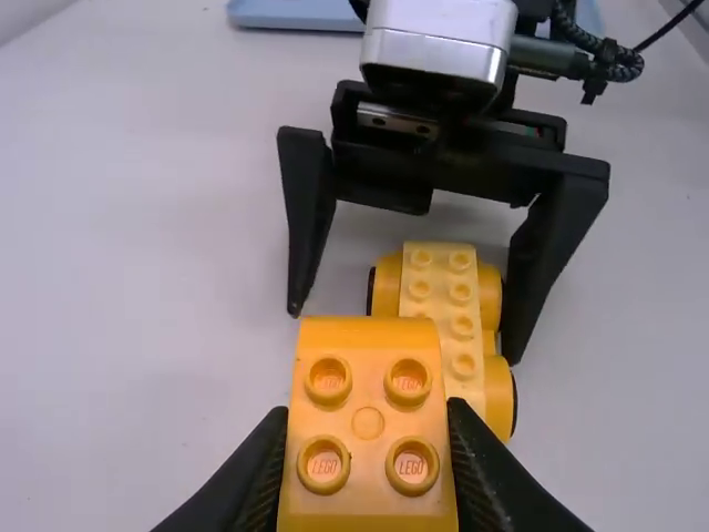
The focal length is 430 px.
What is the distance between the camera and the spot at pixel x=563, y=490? 164 millimeters
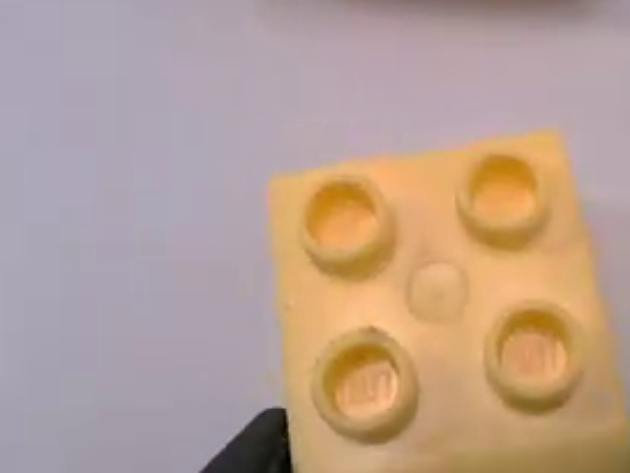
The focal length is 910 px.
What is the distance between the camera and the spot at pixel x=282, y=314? 91 millimeters
